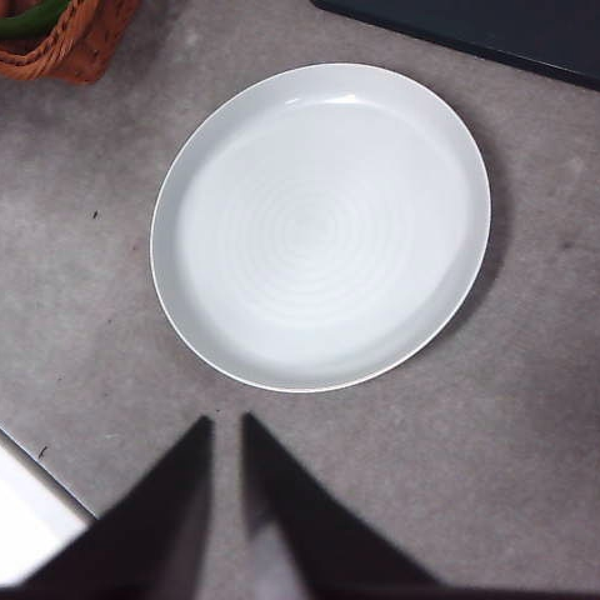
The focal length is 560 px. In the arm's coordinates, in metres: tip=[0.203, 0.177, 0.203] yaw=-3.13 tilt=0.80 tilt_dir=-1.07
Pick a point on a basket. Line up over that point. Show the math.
Basket: at (74, 53)
Spot straight below the gripper: (382, 464)
Gap right in the picture ≈ -0.169 m
Gap up in the picture ≈ 0.260 m
Picture right, in the arm's axes = (cos(yaw), sin(yaw)) = (cos(-3.13), sin(-3.13)) = (-1.000, -0.012)
Picture up, in the arm's axes = (-sin(yaw), cos(yaw)) = (0.012, -1.000)
Move = gap right × picture right + gap up × picture up = -0.169 × (-1.000, -0.012) + 0.260 × (0.012, -1.000) = (0.172, -0.258) m
New position = tip + move = (0.203, 0.177) + (0.172, -0.258) = (0.375, -0.081) m
Distance to move = √(0.172² + (-0.258)²) = 0.310 m
Lined up to begin with (within 0.02 m)? 0.310 ≥ 0.02, so no
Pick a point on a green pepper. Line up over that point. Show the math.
Green pepper: at (35, 21)
Spot straight below the gripper: (382, 464)
Gap right in the picture ≈ -0.204 m
Gap up in the picture ≈ 0.295 m
Picture right, in the arm's axes = (cos(yaw), sin(yaw)) = (cos(-3.13), sin(-3.13)) = (-1.000, -0.012)
Picture up, in the arm's axes = (-sin(yaw), cos(yaw)) = (0.012, -1.000)
Move = gap right × picture right + gap up × picture up = -0.204 × (-1.000, -0.012) + 0.295 × (0.012, -1.000) = (0.208, -0.293) m
New position = tip + move = (0.203, 0.177) + (0.208, -0.293) = (0.411, -0.116) m
Distance to move = √(0.208² + (-0.293)²) = 0.359 m
Lined up to begin with (within 0.02 m)? 0.359 ≥ 0.02, so no
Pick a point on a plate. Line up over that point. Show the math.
Plate: at (321, 224)
Spot straight below the gripper: (382, 464)
Gap right in the picture ≈ -0.021 m
Gap up in the picture ≈ 0.128 m
Picture right, in the arm's axes = (cos(yaw), sin(yaw)) = (cos(-3.13), sin(-3.13)) = (-1.000, -0.012)
Picture up, in the arm's axes = (-sin(yaw), cos(yaw)) = (0.012, -1.000)
Move = gap right × picture right + gap up × picture up = -0.021 × (-1.000, -0.012) + 0.128 × (0.012, -1.000) = (0.023, -0.128) m
New position = tip + move = (0.203, 0.177) + (0.023, -0.128) = (0.226, 0.049) m
Distance to move = √(0.023² + (-0.128)²) = 0.130 m
Lined up to begin with (within 0.02 m)? 0.130 ≥ 0.02, so no
